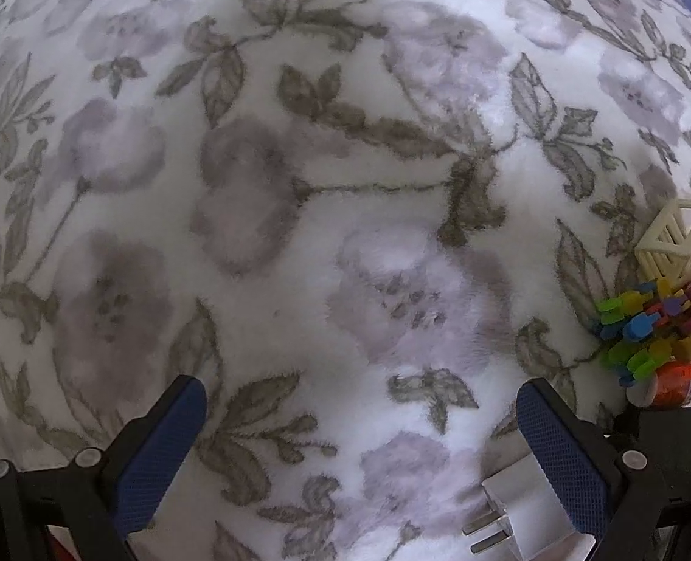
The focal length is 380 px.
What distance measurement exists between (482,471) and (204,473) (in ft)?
0.366

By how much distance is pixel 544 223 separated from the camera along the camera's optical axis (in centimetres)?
14.3

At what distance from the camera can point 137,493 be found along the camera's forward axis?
0.065 metres

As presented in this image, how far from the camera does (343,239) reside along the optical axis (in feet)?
0.451

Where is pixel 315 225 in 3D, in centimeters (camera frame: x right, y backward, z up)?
(-1.1, -13.7, 2.0)

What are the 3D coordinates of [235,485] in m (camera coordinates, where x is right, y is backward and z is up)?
(-0.044, -0.127, -0.081)

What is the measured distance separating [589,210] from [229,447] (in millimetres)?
186

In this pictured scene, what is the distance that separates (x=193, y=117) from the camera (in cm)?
13.9

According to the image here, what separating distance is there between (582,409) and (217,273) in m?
0.165

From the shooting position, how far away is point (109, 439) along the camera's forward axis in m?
0.126

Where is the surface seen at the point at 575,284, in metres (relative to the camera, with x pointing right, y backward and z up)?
(0.100, -0.141, -0.002)

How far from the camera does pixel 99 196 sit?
13.4 centimetres

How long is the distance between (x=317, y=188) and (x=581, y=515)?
0.445 feet

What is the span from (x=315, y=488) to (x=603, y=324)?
142 mm

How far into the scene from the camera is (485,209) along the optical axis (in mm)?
142

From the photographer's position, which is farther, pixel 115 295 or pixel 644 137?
pixel 644 137

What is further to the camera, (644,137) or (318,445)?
(644,137)

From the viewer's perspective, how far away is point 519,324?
138mm

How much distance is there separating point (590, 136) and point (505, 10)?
82 mm

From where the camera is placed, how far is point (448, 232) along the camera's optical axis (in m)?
0.140
